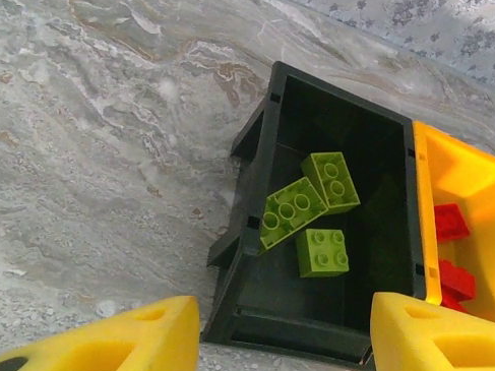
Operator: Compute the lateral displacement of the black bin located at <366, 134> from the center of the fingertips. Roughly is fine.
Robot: 7 centimetres right
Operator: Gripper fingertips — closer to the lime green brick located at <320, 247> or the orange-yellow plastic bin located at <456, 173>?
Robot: the lime green brick
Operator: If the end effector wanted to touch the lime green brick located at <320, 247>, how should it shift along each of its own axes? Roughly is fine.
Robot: 3 centimetres right, 11 centimetres down, 17 centimetres forward
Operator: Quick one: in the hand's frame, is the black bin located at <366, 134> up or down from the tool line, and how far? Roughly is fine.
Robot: 4 centimetres down
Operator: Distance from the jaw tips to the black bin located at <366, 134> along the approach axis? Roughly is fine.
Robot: approx. 23 centimetres
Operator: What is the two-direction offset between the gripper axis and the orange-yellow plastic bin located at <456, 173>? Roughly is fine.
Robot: 15 centimetres right, 8 centimetres down
